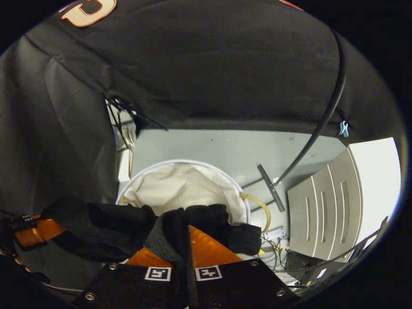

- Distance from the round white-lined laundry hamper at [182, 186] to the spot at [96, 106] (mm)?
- 791 millimetres
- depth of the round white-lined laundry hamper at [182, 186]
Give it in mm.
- 607 millimetres
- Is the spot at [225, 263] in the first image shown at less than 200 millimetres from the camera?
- Yes
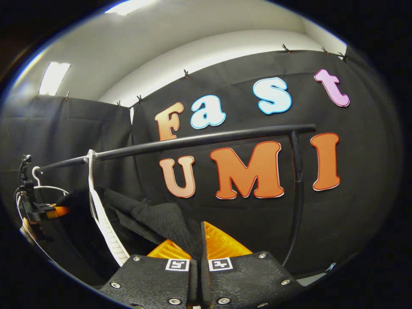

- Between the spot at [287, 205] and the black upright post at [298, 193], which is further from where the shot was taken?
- The spot at [287, 205]
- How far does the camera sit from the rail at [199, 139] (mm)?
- 207 millimetres
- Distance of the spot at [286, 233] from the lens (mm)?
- 536 millimetres
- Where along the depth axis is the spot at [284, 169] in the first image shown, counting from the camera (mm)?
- 847 millimetres
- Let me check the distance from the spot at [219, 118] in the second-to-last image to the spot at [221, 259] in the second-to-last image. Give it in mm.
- 1017 millimetres
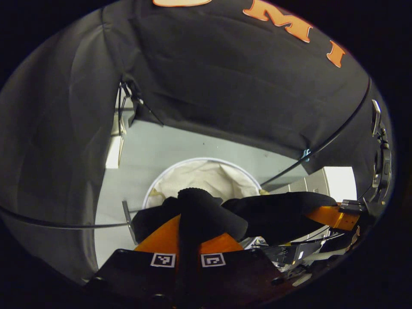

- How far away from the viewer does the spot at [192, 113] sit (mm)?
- 992 millimetres
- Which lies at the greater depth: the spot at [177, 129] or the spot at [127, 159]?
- The spot at [177, 129]
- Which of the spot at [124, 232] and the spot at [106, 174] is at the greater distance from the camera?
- The spot at [106, 174]
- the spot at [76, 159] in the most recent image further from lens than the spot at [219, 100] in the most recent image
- No
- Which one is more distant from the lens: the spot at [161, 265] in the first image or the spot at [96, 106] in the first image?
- The spot at [96, 106] in the first image
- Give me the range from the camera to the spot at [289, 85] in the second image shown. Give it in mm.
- 569 millimetres
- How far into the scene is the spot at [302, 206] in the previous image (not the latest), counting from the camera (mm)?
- 190 millimetres
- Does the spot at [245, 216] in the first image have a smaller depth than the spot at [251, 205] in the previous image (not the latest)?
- Yes
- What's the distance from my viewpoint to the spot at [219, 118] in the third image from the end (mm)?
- 1025 millimetres
